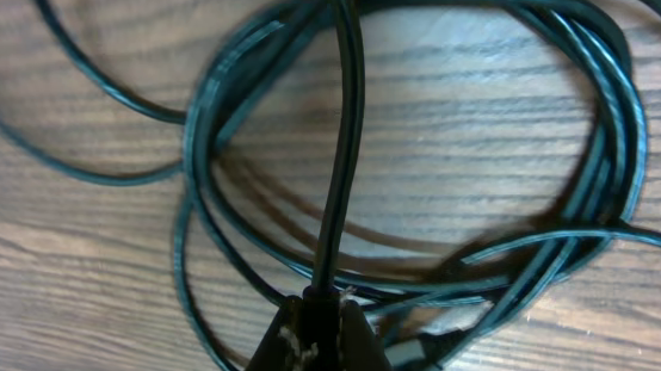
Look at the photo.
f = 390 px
Judge whether the surface at (258, 112) lies more than 2 in away from the camera.
Answer: yes
Does the surface at (181, 5) appear closer to the camera than the surface at (47, 210) in this picture?
Answer: yes
Along the viewing direction, how far away is the surface at (605, 127)?
Answer: 5.1 in
What's the camera depth reading for the surface at (238, 212)?
Answer: 6.1 in
Is the surface at (327, 352) at less than 2 in from the camera?
Answer: no
From the camera's point of view, is the surface at (170, 115) more than 10 in away?
Answer: no
